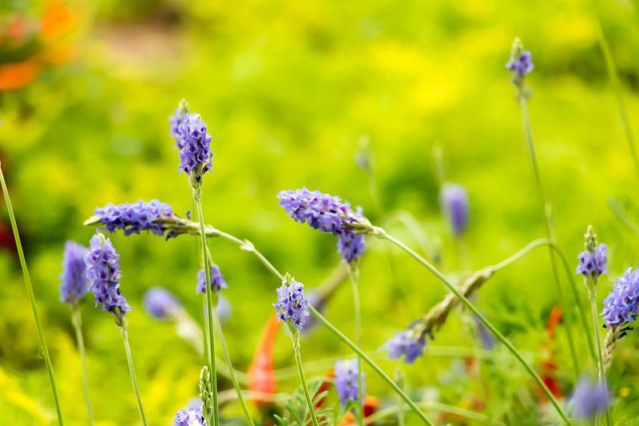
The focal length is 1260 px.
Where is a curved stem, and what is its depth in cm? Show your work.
Pixel: (479, 318)
Edge pixels: (380, 228), (569, 424)
Size in pixels = sqrt((569 - 380)^2 + (424 - 228)^2) = 272 px
Physical size ≈ 11.7 cm
Distance = focal length * physical size / size in pixels = 1260 * 11.7 / 272 = 54.2 cm
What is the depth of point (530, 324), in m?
0.727
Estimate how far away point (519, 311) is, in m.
0.729
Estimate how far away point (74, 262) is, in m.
0.655
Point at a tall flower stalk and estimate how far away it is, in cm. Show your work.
Pixel: (523, 93)
Edge pixels: (516, 38), (576, 376)
Size in pixels = sqrt((576 - 516)^2 + (376 - 38)^2) = 343 px
Physical size ≈ 17.7 cm
Distance = focal length * physical size / size in pixels = 1260 * 17.7 / 343 = 65.0 cm
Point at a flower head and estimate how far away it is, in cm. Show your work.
Pixel: (105, 276)
Edge pixels: (96, 234), (118, 321)
Size in pixels = sqrt((118 - 96)^2 + (321 - 234)^2) = 90 px
Physical size ≈ 3.9 cm
Distance = focal length * physical size / size in pixels = 1260 * 3.9 / 90 = 54.6 cm
